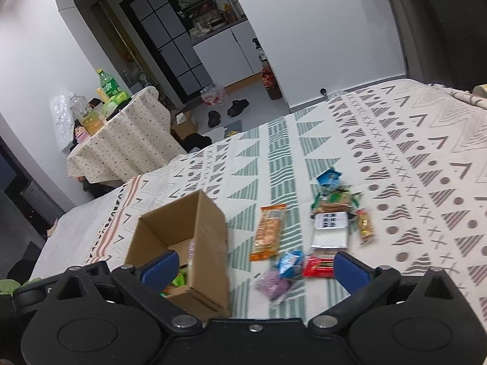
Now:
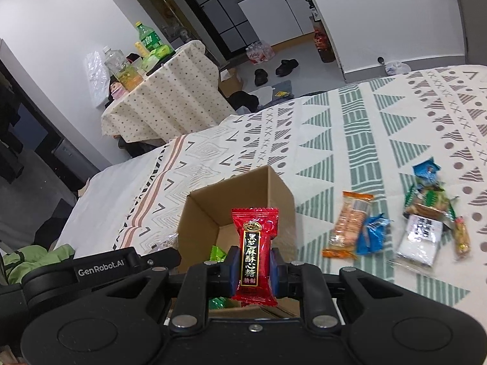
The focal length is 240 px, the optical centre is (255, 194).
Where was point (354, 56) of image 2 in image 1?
[298, 91]
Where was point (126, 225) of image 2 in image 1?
[91, 255]
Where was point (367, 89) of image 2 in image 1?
[292, 119]
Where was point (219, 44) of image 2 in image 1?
[176, 88]
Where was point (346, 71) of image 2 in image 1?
[291, 105]
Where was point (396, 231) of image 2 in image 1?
[307, 230]
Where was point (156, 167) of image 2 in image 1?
[116, 204]
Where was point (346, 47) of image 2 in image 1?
[289, 83]
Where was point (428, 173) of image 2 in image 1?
[330, 180]
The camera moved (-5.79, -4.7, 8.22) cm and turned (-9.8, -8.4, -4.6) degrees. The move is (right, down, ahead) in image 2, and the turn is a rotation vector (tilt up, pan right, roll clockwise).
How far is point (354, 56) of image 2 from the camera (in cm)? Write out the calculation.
Match in image 1: (298, 91)
Lens distortion: too large to triangulate
Depth by eye ≈ 122.6 cm
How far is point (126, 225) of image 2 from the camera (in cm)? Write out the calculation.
Match in image 1: (91, 255)
Lens distortion: too large to triangulate
Depth by eye ≈ 64.7 cm
